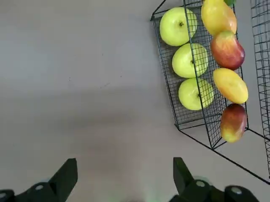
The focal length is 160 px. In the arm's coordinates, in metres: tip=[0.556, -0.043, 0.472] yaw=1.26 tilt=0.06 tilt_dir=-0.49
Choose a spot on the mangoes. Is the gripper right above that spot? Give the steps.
Mangoes: pixel (230, 85)
Going straight down, the gripper lands at: (135, 94)
Offset right in the picture: about 0.231 m
Offset up in the picture: about 0.049 m
Picture right, in the arm's axes = (cos(yaw), sin(yaw)) = (cos(1.26), sin(1.26)) = (0.306, 0.952)
Picture up, in the arm's axes = (-sin(yaw), cos(yaw)) = (-0.952, 0.306)
Move = offset right * picture right + offset up * picture up = 0.231 * (0.306, 0.952) + 0.049 * (-0.952, 0.306) = (0.024, 0.235) m
Target = tip + move = (0.556, -0.043) + (0.024, 0.235) = (0.580, 0.192) m
Distance to move = sqrt(0.024^2 + 0.235^2) = 0.236 m
Lined up (within 0.02 m)? 0.236 >= 0.02, so no
